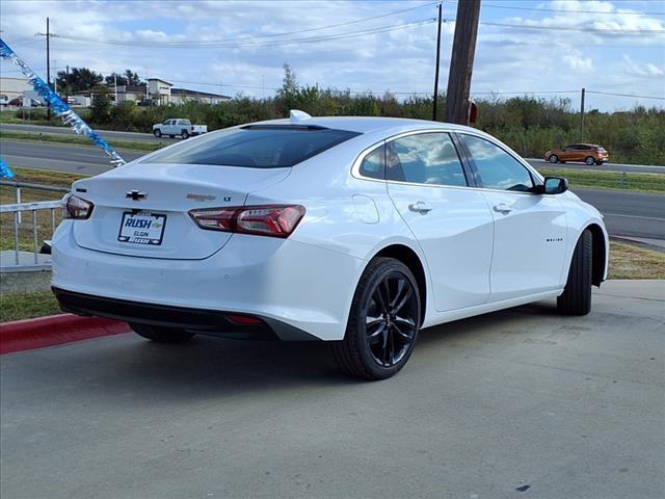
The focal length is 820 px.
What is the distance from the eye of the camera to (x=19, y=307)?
21.2 ft

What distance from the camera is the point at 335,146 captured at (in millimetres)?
5219

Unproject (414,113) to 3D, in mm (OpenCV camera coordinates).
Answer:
(6912, -11491, 69438)

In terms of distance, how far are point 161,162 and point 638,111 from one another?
73437 millimetres

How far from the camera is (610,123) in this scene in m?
69.0

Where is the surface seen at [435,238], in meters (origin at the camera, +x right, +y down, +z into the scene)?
(0.69, -0.07, 5.51)

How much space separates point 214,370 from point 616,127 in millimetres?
67652

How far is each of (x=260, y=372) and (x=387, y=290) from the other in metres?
1.04

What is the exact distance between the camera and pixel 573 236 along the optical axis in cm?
706

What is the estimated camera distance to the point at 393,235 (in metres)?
5.12

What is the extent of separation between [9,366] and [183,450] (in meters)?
1.99

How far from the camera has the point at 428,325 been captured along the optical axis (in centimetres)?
564

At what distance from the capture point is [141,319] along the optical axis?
186 inches

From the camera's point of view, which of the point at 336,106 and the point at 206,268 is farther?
the point at 336,106

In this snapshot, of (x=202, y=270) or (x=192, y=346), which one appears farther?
(x=192, y=346)

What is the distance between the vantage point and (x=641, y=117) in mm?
70000

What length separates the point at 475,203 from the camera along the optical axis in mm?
5988

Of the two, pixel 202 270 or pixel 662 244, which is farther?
pixel 662 244

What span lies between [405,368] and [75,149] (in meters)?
40.6

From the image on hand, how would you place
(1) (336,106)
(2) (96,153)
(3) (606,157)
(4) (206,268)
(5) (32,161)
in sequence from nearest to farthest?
(4) (206,268), (5) (32,161), (2) (96,153), (3) (606,157), (1) (336,106)

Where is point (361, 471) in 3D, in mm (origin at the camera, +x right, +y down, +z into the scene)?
(133, 1034, 3820)

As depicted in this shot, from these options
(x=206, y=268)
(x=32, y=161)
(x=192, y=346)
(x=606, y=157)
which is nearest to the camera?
(x=206, y=268)

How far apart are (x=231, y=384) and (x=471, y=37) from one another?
8129 mm
